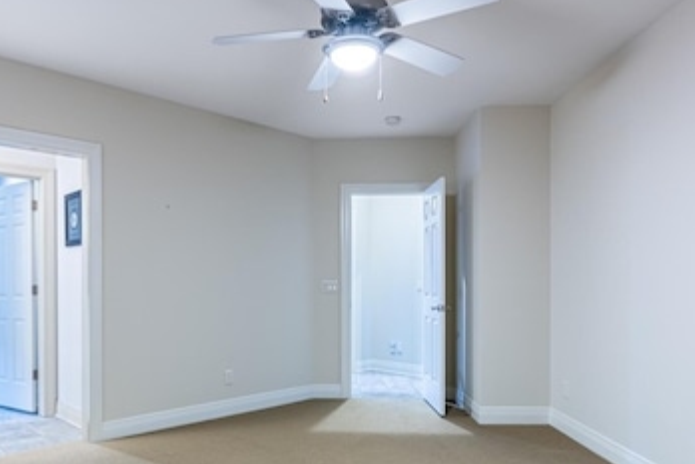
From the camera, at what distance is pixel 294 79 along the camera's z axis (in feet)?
13.3

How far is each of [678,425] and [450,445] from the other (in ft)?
4.82

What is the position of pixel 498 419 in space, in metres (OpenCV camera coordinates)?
(1.21, 1.53, 4.70)

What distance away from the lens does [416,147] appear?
5.87 m

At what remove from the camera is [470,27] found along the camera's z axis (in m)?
3.35

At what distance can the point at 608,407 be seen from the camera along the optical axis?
3.82m

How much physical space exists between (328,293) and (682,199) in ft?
10.7

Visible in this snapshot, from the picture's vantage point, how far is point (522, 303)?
479 cm

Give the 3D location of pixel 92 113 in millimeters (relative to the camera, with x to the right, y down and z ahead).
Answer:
(-1816, -833, 4077)

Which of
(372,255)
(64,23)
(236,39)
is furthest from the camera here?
(372,255)

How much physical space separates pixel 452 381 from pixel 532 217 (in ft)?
5.99

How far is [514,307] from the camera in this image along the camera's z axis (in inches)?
189

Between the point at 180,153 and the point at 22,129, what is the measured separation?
1.22m

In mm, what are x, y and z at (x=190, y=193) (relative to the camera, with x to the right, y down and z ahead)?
(-1287, -305, 4683)

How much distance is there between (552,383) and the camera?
468 centimetres

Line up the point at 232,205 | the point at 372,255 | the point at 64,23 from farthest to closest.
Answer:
1. the point at 372,255
2. the point at 232,205
3. the point at 64,23

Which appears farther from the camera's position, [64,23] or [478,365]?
[478,365]

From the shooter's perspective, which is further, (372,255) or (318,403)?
(372,255)

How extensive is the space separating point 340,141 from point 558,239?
2.28 m

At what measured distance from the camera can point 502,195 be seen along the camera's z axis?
484 cm

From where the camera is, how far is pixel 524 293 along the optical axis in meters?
4.80

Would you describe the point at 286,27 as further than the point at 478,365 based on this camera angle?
No

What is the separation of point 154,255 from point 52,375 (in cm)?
152
